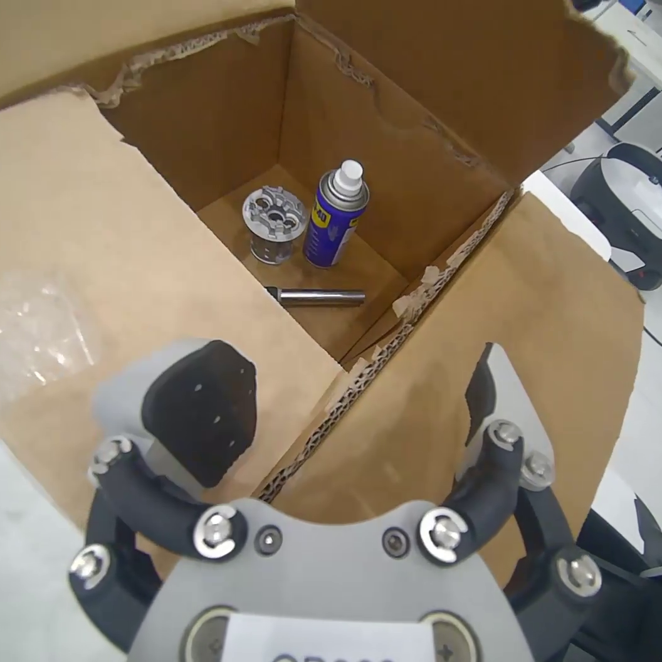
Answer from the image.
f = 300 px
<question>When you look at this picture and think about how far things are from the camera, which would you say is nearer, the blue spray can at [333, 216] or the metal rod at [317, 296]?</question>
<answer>The blue spray can.</answer>
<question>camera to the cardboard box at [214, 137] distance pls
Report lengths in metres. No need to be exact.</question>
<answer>0.27 m.</answer>
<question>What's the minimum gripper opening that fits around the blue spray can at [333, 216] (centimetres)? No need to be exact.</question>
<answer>4 cm.</answer>
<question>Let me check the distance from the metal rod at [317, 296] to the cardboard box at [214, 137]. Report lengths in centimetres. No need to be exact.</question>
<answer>18 cm.</answer>
